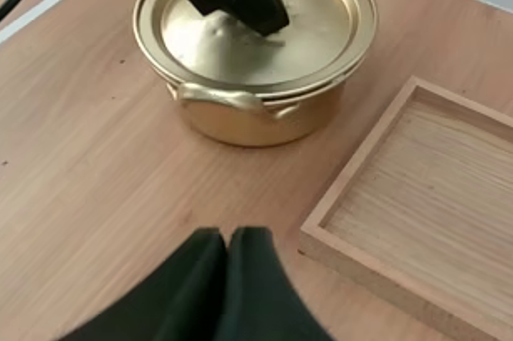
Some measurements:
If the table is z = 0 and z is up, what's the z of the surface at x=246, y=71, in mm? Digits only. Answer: 71
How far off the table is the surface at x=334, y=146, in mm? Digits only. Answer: 0
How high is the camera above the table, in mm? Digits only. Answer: 365
